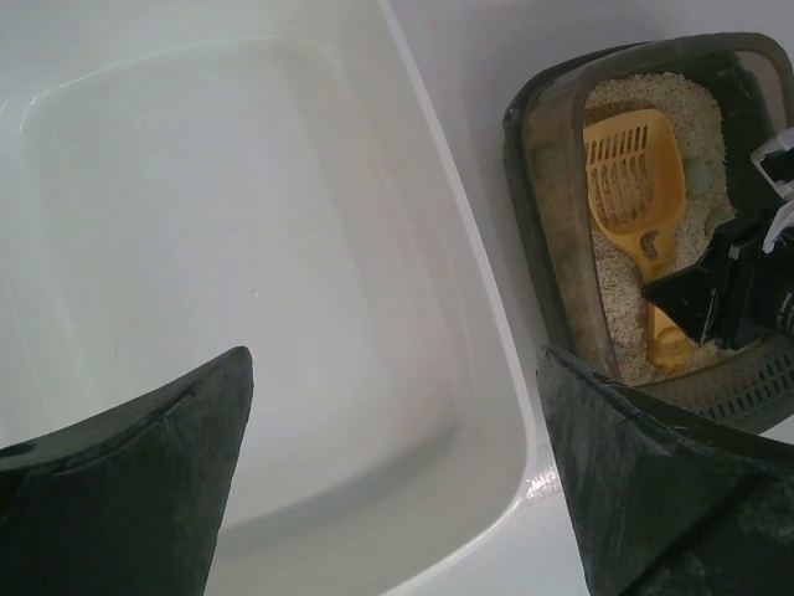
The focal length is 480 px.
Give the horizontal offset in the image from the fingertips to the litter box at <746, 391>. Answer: That's 0.30 m to the right.
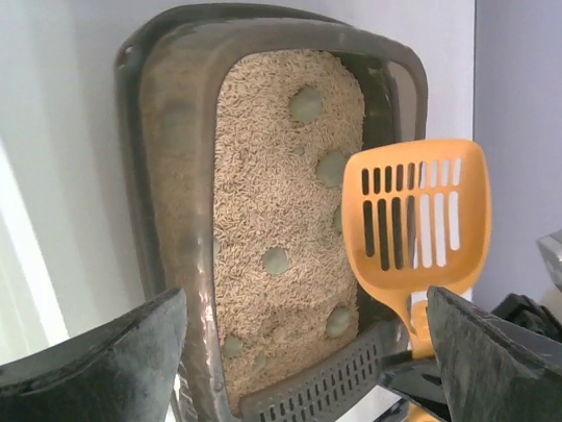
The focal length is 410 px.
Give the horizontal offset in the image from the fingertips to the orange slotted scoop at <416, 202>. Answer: That's 0.08 m to the right.
